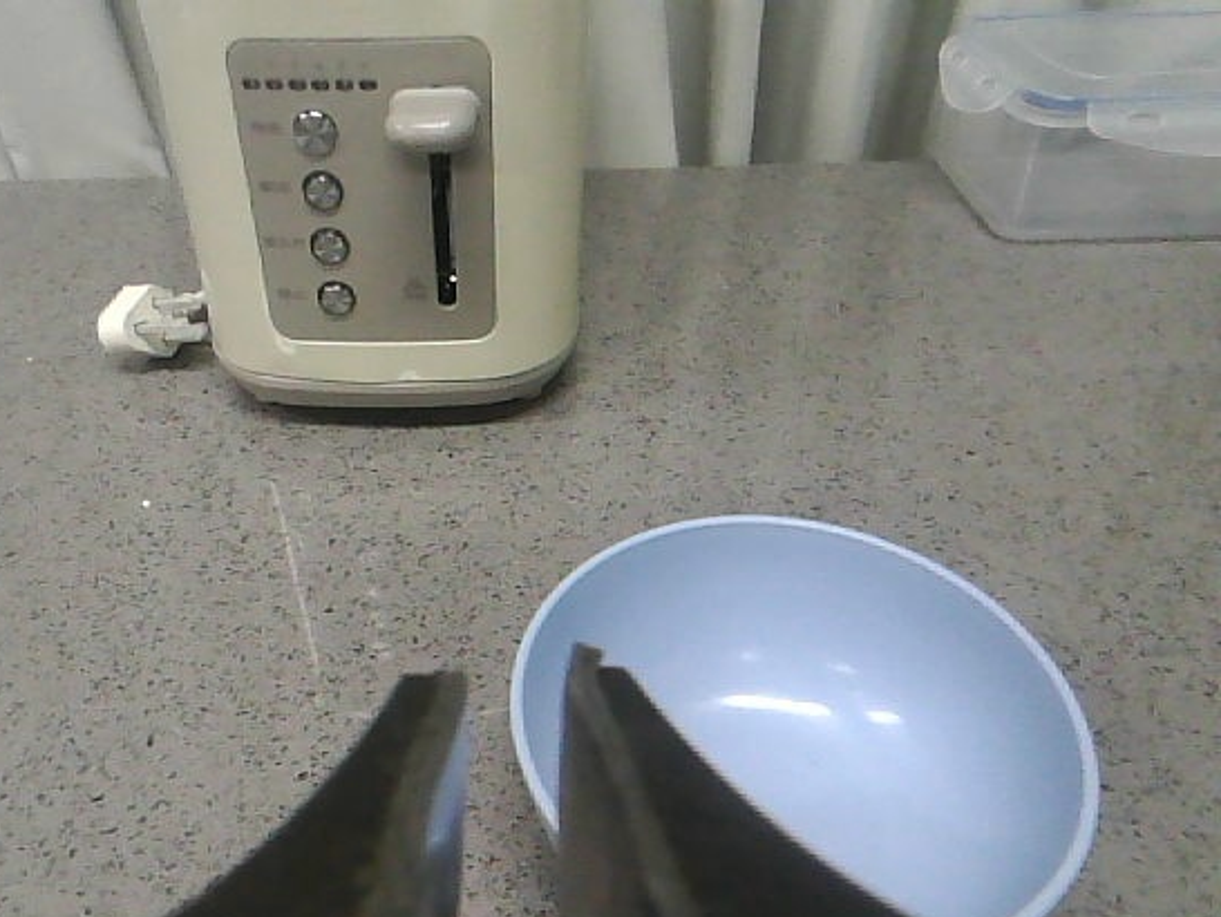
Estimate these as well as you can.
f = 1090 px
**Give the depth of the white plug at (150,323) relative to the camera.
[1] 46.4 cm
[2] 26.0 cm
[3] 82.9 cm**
[1] 46.4 cm

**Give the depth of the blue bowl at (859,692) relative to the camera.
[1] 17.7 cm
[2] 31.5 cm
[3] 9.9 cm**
[2] 31.5 cm

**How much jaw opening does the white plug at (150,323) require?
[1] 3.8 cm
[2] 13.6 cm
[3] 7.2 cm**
[1] 3.8 cm

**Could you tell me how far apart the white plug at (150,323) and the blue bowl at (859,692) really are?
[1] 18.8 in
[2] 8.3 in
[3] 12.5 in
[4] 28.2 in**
[3] 12.5 in

